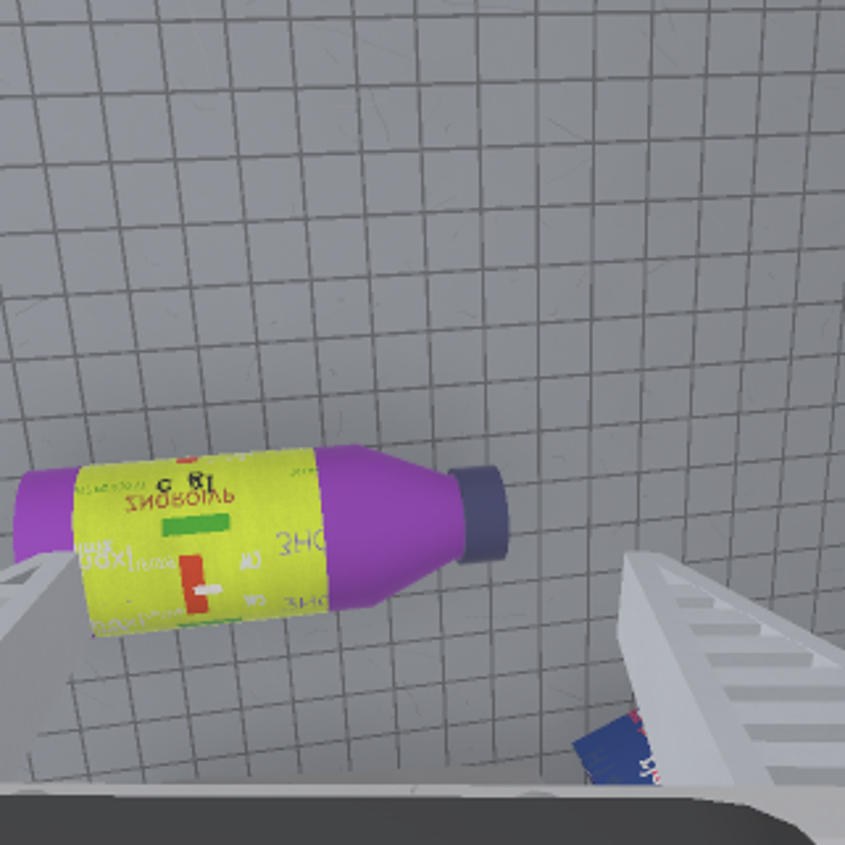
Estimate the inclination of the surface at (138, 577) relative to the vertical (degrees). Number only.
90

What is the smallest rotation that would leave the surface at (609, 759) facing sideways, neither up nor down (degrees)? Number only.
0

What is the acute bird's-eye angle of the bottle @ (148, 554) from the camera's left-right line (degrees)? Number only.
2

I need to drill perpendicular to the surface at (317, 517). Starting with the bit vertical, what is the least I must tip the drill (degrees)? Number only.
28

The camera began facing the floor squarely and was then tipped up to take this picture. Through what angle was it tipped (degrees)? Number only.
16

